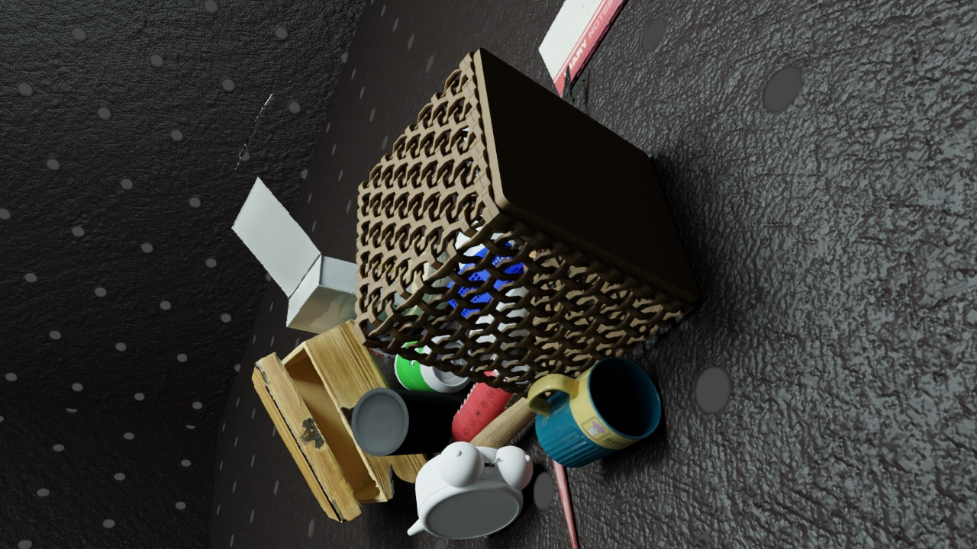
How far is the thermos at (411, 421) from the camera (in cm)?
97.2
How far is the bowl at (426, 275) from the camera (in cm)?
120.2
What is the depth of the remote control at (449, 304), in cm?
105.9
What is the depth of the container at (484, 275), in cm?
97.2
